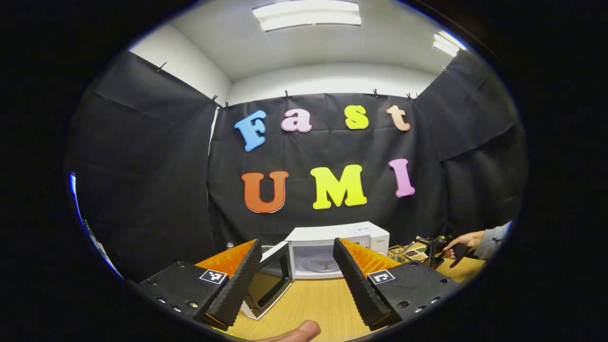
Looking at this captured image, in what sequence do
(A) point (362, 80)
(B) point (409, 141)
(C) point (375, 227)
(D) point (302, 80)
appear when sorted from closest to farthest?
1. (C) point (375, 227)
2. (B) point (409, 141)
3. (A) point (362, 80)
4. (D) point (302, 80)

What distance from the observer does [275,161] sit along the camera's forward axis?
1.017m

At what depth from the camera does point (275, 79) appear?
1641 mm

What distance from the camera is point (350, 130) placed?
103.9 cm

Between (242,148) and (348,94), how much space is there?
1016mm

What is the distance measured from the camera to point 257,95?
62.68 inches

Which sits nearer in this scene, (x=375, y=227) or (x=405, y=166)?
(x=375, y=227)

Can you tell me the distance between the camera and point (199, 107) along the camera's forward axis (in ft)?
2.870

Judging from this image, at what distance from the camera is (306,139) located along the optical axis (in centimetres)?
104.4

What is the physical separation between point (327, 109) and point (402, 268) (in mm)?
1212

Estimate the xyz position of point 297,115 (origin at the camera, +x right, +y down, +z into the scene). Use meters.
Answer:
(-0.035, -0.503, 1.096)

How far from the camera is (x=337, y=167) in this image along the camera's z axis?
0.989 m

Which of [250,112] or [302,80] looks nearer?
[250,112]

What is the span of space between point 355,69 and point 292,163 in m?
1.609

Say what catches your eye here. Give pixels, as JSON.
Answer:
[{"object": "open microwave", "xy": [327, 249]}]

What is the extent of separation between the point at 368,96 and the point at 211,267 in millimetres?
1494

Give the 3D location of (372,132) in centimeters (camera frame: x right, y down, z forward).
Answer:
(53.5, -35.2, 102.9)

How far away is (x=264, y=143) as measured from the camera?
1050 mm
